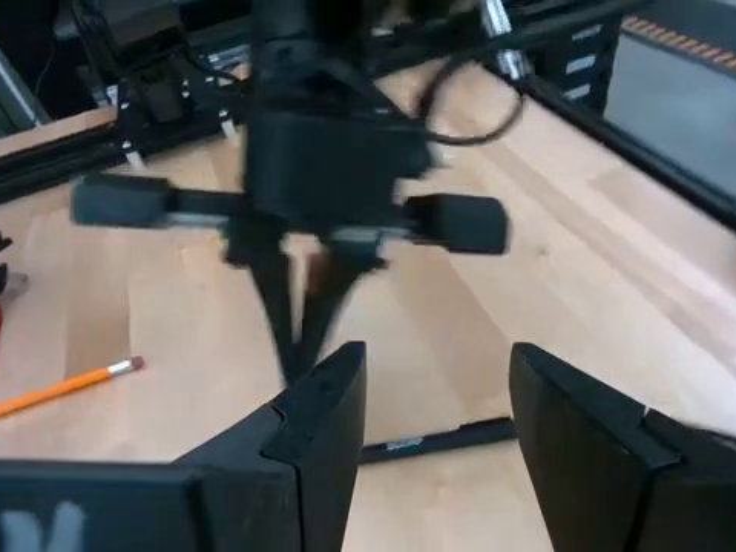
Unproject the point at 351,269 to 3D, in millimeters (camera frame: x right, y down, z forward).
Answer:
(-7, -3, 223)

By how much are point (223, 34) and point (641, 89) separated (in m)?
1.834

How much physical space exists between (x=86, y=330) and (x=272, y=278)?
0.242m

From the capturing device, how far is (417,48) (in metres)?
0.617

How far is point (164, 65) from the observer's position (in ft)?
1.727

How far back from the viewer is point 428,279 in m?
0.360

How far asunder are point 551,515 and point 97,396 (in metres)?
0.331

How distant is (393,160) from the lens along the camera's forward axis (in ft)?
0.560

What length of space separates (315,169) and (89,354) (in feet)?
0.930

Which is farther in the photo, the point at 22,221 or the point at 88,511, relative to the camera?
the point at 22,221

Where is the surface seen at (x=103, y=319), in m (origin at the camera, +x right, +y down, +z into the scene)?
(-0.205, 0.034, 0.387)

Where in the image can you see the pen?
[439,442]

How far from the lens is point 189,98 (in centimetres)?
56.1

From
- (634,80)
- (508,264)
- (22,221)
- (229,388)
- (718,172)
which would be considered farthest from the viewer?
(634,80)

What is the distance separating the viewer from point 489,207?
0.229 meters

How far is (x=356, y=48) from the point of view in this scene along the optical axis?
0.704ft

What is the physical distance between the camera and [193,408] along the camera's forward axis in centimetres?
31.6

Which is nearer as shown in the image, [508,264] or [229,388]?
[229,388]
